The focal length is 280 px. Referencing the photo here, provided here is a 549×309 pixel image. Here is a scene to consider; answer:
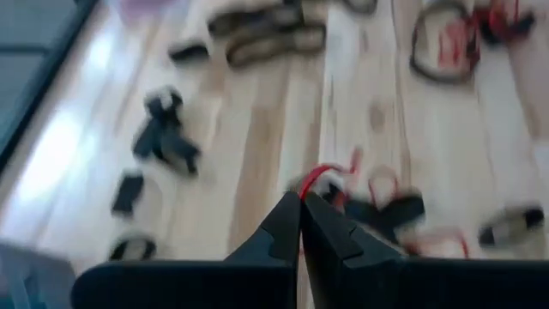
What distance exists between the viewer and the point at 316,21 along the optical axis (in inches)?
15.68

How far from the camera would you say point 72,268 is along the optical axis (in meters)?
0.297

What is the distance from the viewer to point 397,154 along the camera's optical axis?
0.302 m

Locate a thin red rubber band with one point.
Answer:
(314, 172)

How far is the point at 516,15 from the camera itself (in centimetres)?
34.3

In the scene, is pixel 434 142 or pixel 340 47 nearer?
pixel 434 142

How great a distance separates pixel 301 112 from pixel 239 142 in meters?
0.083

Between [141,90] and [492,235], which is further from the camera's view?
[141,90]

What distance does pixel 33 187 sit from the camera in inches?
13.66

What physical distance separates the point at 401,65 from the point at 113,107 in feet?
1.280

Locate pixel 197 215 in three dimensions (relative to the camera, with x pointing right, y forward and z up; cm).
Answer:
(-8.6, 30.4, -6.4)

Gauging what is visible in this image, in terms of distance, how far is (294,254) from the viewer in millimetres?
60

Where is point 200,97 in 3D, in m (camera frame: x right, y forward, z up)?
(-0.102, 0.373, 0.079)

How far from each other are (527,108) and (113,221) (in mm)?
480

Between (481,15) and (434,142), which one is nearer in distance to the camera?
(434,142)

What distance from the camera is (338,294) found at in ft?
0.203

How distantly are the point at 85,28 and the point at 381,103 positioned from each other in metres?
0.492

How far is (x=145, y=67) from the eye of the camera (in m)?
0.411
